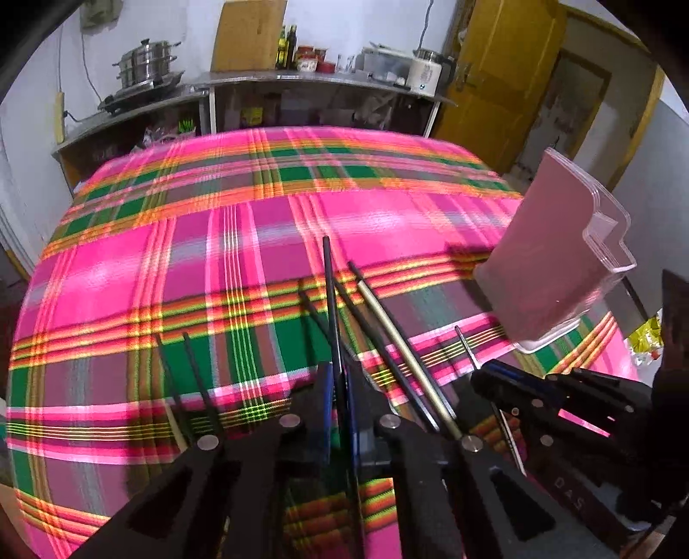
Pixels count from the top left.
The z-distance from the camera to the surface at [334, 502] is 11.2 cm.
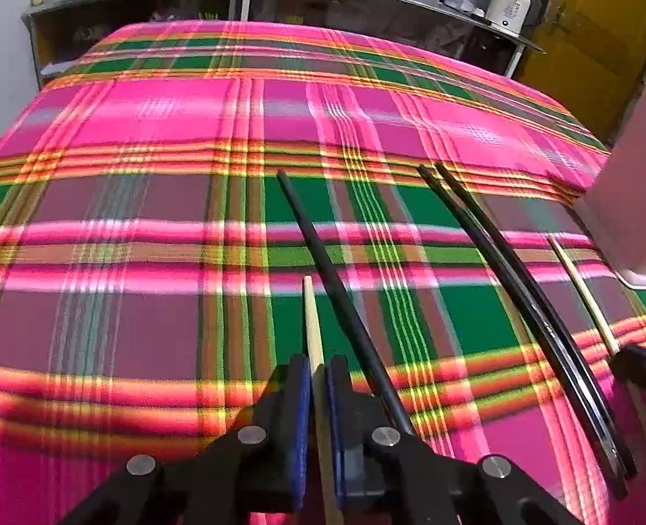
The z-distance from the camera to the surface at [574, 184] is 28.5 cm.
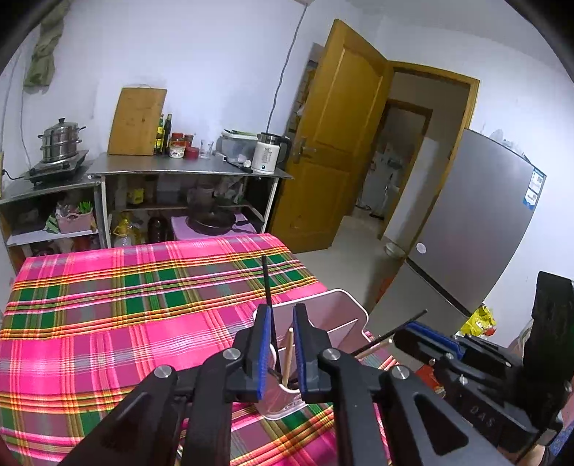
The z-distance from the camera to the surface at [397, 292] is 112.1 cm.
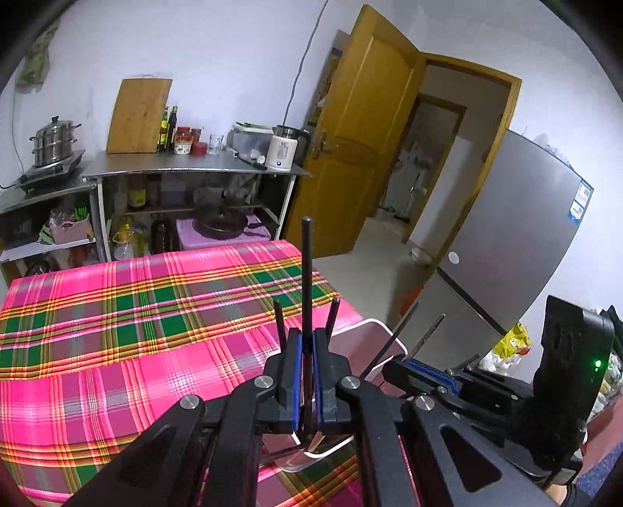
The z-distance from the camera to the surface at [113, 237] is 97.9 cm.
